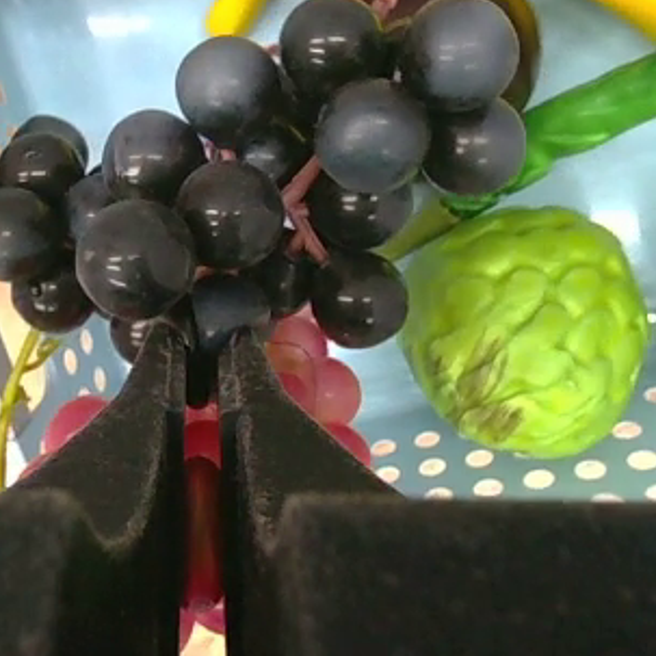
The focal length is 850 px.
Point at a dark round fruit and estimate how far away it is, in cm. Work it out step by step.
Location: (358, 286)
Opposite edges: (310, 299), (408, 299)
Span in the image = 408 - 310 = 98 px
Real span ≈ 1.9 cm
Depth = focal length × real span / span in the image = 850 × 1.9 / 98 = 16.5 cm
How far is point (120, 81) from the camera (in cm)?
28.1
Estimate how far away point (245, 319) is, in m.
0.148
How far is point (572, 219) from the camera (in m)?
0.239
